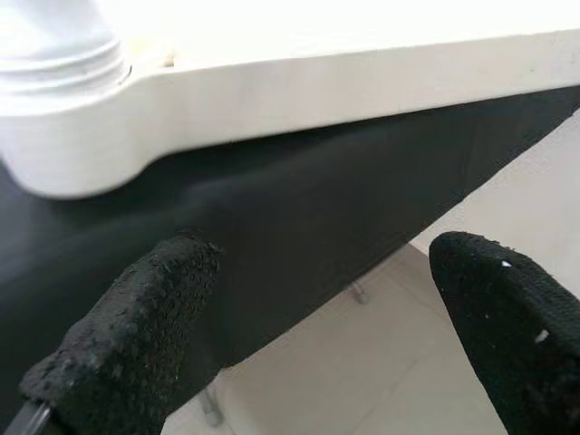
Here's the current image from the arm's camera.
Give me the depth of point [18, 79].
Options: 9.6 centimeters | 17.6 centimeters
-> 9.6 centimeters
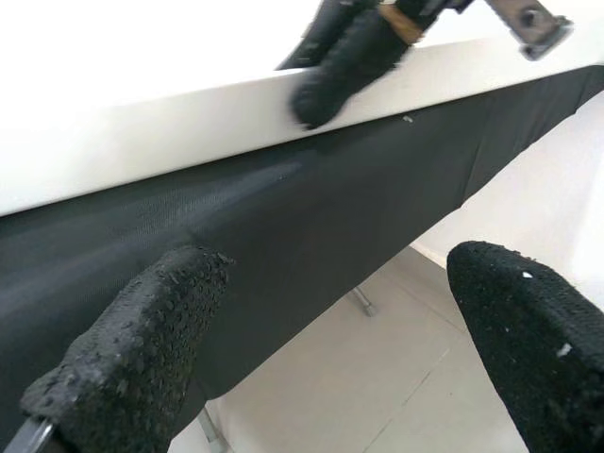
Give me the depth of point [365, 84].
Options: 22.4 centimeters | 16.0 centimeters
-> 16.0 centimeters
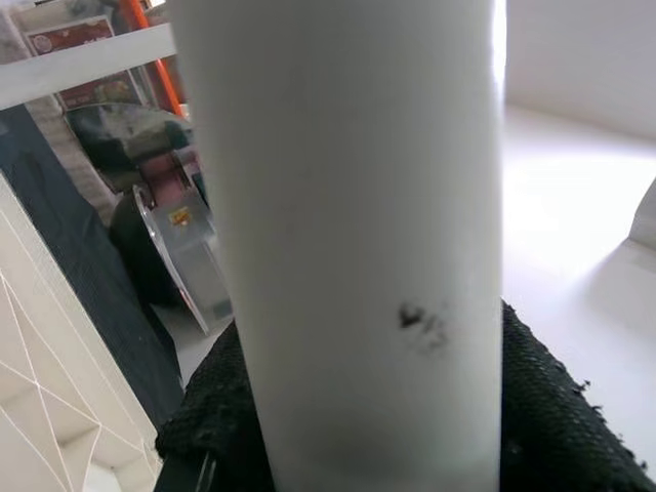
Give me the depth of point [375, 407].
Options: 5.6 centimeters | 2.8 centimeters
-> 5.6 centimeters
